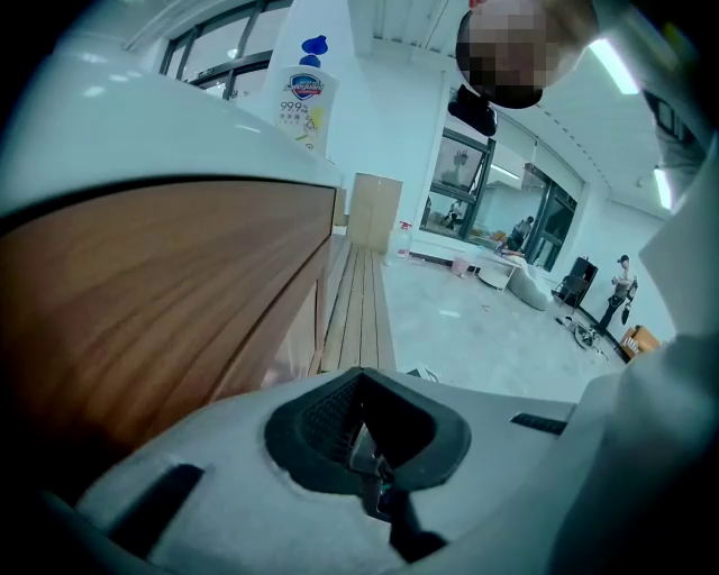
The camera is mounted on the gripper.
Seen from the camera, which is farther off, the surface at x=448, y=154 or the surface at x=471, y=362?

surface at x=448, y=154

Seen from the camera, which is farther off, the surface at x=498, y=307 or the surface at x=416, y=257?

surface at x=416, y=257

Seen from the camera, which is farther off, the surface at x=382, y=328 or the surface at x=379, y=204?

surface at x=379, y=204

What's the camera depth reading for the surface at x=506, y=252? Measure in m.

1.86

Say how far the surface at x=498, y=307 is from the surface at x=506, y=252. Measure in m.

0.86

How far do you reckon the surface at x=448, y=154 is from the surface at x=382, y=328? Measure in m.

2.58

